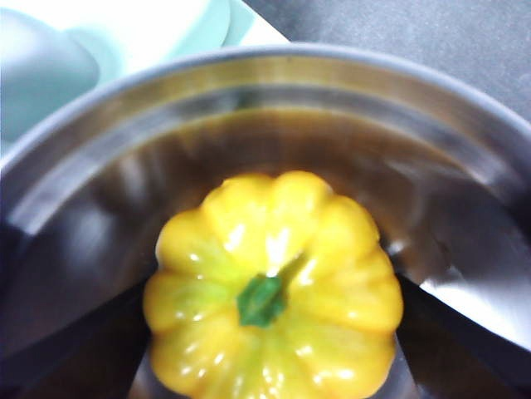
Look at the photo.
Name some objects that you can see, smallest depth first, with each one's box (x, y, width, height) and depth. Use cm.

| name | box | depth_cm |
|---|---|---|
| stainless steel bowl | [1, 45, 530, 312] | 9.3 |
| light green plastic object | [0, 8, 99, 146] | 10.4 |
| light green plastic object | [0, 0, 231, 83] | 12.5 |

